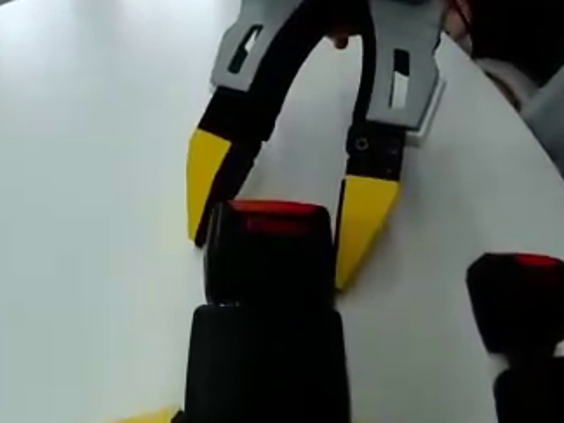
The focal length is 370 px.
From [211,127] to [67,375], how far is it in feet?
0.407

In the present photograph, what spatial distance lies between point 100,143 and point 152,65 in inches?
4.20

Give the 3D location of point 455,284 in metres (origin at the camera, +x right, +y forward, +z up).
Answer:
(0.088, 0.169, -0.035)

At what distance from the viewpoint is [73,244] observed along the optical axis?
159 mm

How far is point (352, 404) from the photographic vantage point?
127 millimetres

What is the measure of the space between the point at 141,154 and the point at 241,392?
155 millimetres

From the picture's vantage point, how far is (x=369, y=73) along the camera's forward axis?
151 millimetres

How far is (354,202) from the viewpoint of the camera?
148 millimetres

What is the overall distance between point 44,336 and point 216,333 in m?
0.084

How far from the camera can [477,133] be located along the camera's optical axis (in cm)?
26.3

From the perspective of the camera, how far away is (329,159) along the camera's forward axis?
0.216 metres

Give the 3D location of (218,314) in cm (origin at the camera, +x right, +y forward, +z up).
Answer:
(-2.1, 11.7, -3.4)

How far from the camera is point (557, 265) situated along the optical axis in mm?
139

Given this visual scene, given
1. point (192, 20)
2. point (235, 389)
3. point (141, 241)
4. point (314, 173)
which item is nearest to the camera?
point (235, 389)

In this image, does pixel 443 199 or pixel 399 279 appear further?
pixel 443 199

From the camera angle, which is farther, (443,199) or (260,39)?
(443,199)

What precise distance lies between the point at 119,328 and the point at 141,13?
387 millimetres

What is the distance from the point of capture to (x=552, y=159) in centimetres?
27.0

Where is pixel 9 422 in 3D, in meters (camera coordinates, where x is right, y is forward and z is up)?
(-0.110, 0.100, -0.083)

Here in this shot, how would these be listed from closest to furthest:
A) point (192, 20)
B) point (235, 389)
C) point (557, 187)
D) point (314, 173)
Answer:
point (235, 389) < point (314, 173) < point (557, 187) < point (192, 20)

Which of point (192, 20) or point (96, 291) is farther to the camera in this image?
point (192, 20)

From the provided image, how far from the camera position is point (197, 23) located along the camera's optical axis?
348 millimetres

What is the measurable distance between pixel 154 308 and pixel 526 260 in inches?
6.68
